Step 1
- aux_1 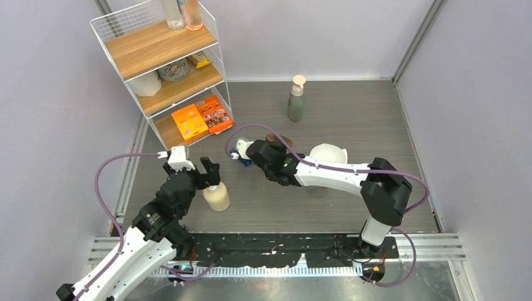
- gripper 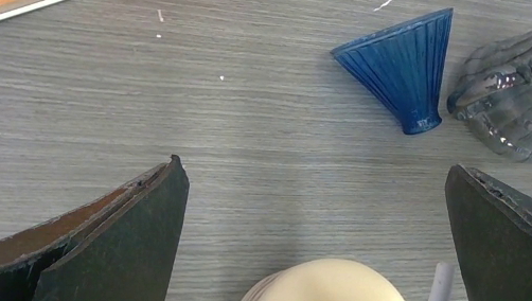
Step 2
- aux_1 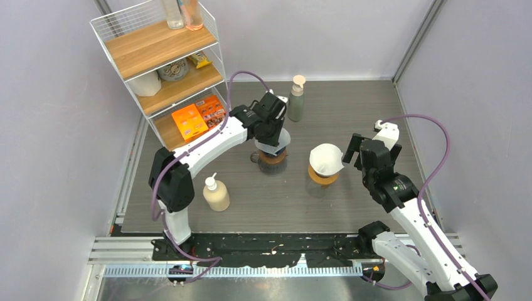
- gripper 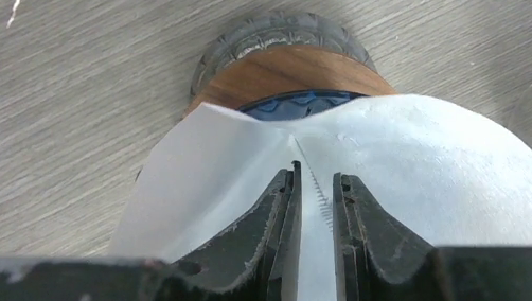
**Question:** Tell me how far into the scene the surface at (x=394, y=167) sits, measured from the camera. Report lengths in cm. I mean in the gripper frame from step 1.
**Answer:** 34.4 cm from the camera.

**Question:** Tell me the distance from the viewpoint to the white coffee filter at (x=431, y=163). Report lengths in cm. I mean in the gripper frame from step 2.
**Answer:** Roughly 14.4 cm from the viewpoint.

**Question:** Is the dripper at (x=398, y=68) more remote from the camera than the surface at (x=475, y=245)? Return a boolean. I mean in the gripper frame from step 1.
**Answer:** True

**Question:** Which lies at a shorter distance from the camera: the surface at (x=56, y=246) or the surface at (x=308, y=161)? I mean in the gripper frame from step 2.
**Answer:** Closer: the surface at (x=308, y=161)

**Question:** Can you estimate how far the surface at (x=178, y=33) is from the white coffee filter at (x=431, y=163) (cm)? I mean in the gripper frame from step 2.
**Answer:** Estimated: 17.6 cm.

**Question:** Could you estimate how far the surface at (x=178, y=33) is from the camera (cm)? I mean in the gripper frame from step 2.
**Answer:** Maybe 26.7 cm.

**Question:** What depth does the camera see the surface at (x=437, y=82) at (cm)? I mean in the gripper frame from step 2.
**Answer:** Approximately 28.0 cm.

